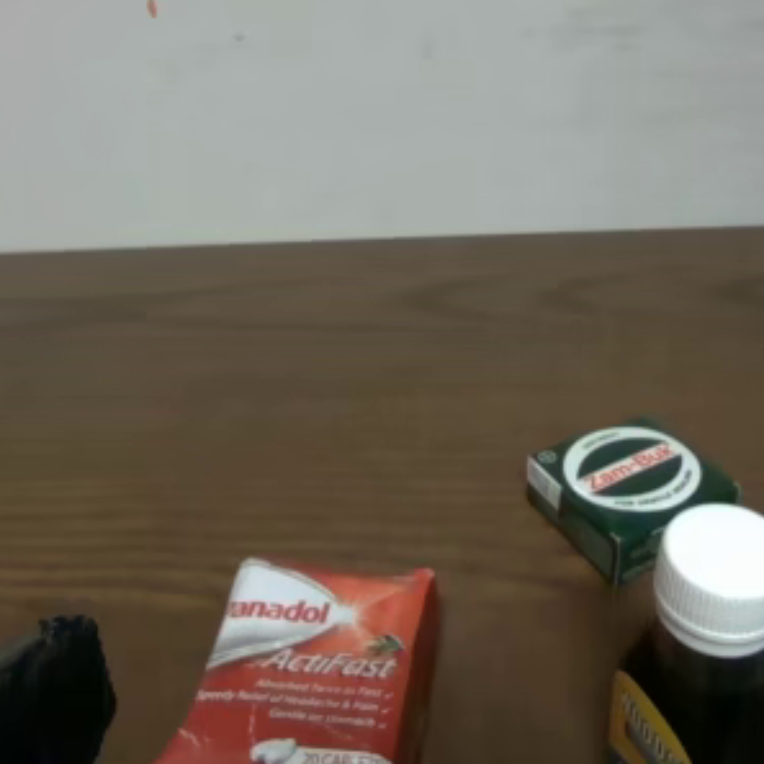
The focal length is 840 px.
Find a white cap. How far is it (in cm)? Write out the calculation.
Position in the image: (724, 574)
Opposite edges: (725, 505), (725, 657)
Apparent span = 657 − 505 = 152 px
True span ≈ 3.4 cm
Depth = focal length × true span / apparent span = 840 × 3.4 / 152 = 18.8 cm
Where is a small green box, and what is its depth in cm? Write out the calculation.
Position in the image: (616, 482)
Opposite edges: (572, 542), (673, 437)
Apparent span = √((673 − 572)² + (542 − 437)²) = 146 px
True span ≈ 6.3 cm
Depth = focal length × true span / apparent span = 840 × 6.3 / 146 = 36.2 cm
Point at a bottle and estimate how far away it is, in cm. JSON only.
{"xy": [700, 734], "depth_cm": 19.8}
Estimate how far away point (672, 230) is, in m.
0.623
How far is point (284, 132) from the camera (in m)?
0.595
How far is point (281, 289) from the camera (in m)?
0.567
